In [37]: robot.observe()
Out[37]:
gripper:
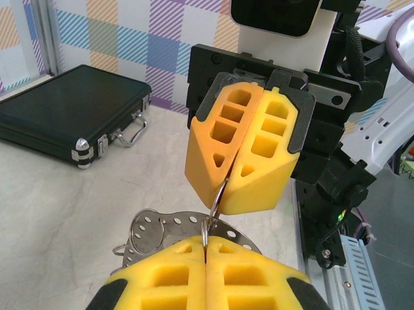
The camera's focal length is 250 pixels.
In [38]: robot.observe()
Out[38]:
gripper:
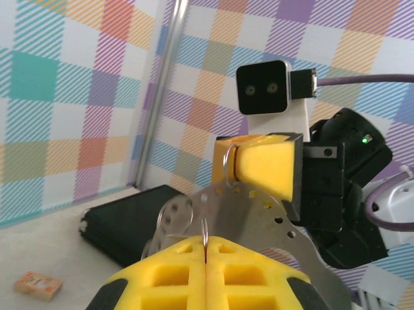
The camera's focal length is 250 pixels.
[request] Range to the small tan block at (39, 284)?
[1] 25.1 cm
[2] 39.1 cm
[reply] [2] 39.1 cm
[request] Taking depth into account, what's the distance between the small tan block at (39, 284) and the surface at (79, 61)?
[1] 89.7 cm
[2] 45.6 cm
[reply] [2] 45.6 cm
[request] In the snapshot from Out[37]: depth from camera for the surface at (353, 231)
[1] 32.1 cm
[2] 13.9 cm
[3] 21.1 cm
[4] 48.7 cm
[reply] [4] 48.7 cm
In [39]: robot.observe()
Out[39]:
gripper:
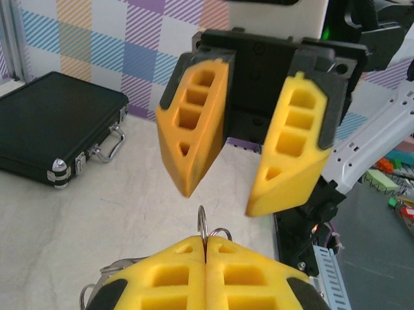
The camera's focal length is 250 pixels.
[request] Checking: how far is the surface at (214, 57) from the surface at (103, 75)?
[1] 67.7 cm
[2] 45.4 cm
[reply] [1] 67.7 cm
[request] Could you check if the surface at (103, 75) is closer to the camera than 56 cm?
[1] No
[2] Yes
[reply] [1] No
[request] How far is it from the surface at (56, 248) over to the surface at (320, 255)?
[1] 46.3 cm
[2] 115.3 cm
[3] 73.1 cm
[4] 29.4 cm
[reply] [1] 46.3 cm
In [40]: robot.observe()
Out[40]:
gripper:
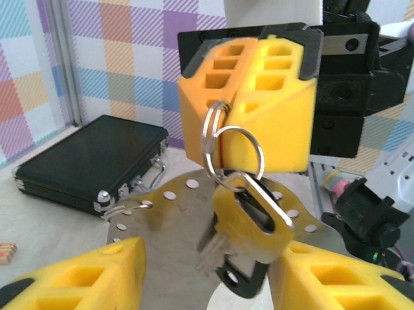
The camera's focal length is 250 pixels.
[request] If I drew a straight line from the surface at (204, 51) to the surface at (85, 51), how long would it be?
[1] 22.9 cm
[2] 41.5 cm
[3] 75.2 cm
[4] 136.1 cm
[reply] [3] 75.2 cm
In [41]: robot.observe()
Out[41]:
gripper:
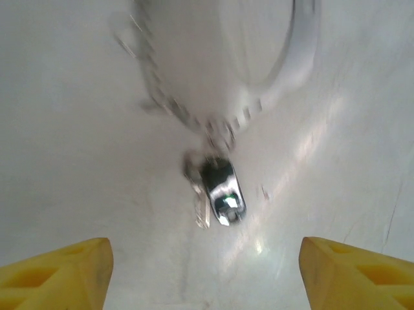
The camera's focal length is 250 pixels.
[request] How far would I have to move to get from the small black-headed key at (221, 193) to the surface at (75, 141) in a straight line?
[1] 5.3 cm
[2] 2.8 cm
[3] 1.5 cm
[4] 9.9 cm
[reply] [4] 9.9 cm
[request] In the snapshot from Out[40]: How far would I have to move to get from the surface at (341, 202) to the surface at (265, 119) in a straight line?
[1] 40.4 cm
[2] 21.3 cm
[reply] [1] 40.4 cm
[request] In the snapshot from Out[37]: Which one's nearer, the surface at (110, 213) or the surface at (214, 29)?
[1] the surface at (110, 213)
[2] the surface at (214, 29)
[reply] [1] the surface at (110, 213)
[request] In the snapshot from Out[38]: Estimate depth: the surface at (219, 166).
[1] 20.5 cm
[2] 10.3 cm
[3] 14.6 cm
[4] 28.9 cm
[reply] [3] 14.6 cm
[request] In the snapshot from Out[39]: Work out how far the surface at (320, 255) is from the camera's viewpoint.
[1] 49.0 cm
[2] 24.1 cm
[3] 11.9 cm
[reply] [1] 49.0 cm
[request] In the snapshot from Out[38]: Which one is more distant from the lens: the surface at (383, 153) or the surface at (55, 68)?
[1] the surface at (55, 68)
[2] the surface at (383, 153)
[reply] [1] the surface at (55, 68)
